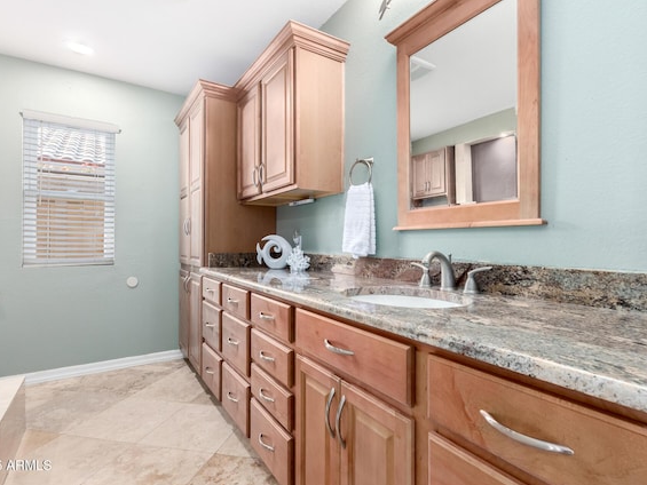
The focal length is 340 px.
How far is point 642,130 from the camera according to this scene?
0.86 m

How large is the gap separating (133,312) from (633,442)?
3.52m

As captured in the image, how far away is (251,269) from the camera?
7.97ft

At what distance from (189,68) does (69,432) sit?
274cm

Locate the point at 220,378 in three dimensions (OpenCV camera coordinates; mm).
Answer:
(-626, 829, 2094)

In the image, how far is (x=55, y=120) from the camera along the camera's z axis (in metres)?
2.88

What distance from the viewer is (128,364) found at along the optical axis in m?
3.12

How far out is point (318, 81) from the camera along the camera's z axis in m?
1.97

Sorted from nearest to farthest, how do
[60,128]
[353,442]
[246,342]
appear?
1. [353,442]
2. [246,342]
3. [60,128]

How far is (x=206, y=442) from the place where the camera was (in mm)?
1898

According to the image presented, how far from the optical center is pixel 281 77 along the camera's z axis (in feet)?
6.72

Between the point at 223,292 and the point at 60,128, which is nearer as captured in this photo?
the point at 223,292

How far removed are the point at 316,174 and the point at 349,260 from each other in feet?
1.77

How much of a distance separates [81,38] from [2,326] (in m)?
2.25

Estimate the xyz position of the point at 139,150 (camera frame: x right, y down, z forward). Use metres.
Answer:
(-1.70, -0.85, 3.20)

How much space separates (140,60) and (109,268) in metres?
1.77

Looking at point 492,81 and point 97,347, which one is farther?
point 97,347

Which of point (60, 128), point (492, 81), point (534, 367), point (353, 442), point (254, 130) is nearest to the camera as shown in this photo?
point (534, 367)

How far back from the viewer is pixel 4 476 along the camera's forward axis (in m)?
1.60

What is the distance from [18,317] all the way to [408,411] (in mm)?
3280

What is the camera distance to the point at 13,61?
2.76 meters

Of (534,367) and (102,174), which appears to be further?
(102,174)

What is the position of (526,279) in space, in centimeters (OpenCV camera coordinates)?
(68, 12, 110)
